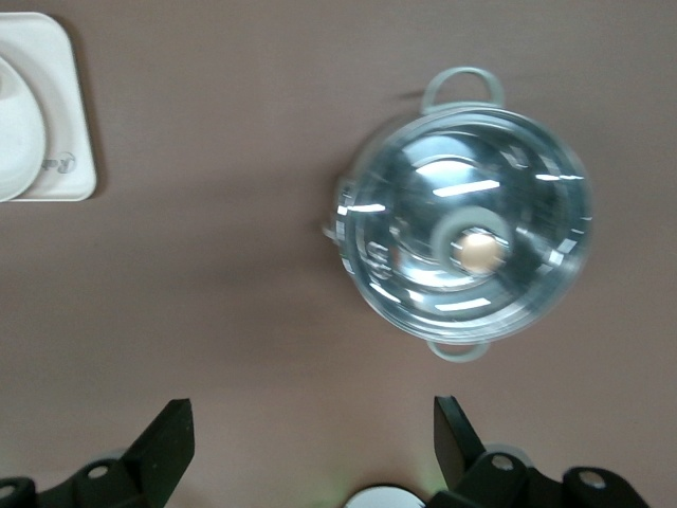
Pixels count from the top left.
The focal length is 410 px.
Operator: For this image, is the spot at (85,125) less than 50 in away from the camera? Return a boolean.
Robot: true
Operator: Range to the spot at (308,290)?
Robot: around 22.7 in
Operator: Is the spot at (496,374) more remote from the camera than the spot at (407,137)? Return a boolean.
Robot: true
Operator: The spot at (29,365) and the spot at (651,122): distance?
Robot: around 36.9 in
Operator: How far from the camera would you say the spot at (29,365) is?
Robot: around 25.1 in
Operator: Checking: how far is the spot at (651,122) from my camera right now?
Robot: around 19.2 in
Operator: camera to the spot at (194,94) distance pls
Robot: around 19.8 in
